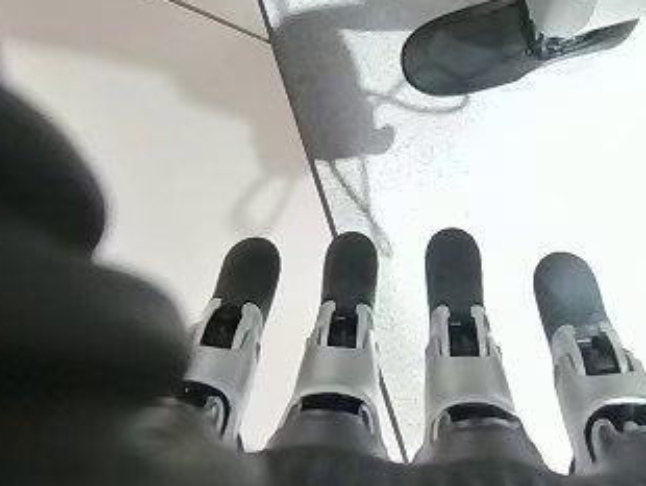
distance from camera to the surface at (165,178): 26 cm
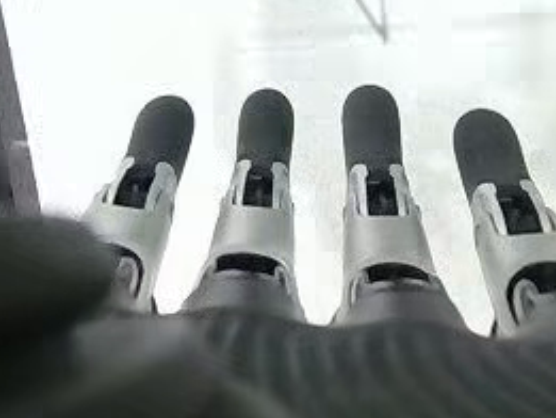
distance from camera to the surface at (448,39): 50 cm
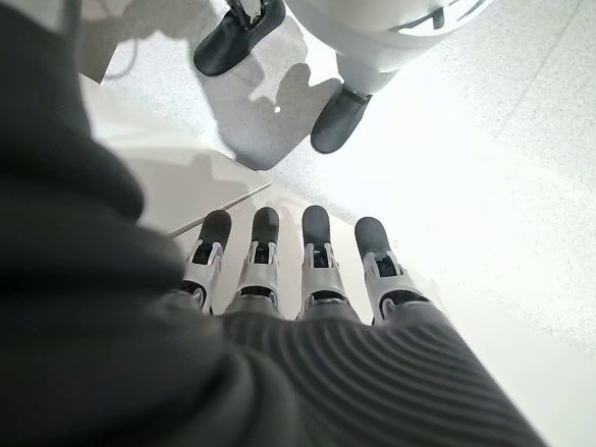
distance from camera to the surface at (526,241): 53 cm
